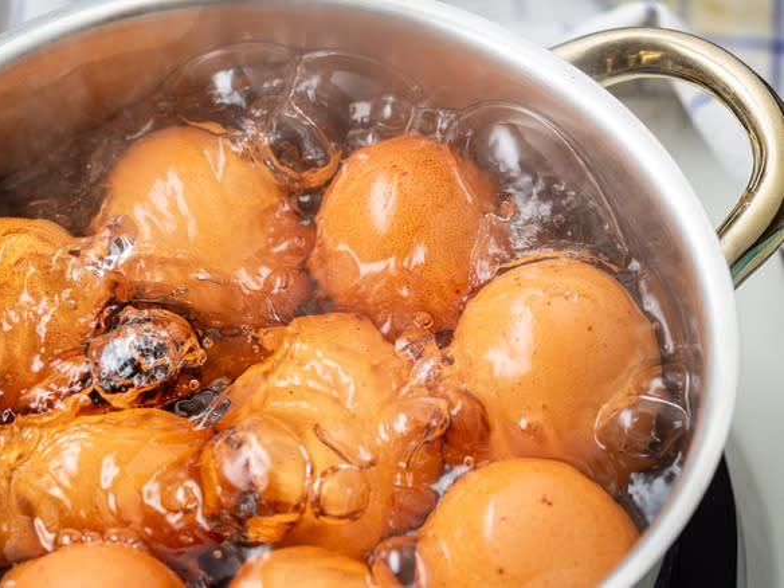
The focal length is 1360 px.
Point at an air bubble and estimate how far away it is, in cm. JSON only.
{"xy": [255, 479], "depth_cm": 26.4}
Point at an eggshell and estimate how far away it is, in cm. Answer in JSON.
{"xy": [556, 365], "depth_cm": 27.3}
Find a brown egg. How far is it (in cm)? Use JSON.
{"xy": [73, 486], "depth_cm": 26.8}
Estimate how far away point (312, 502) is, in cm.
26.6
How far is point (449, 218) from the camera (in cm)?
29.8
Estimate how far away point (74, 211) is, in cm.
32.3
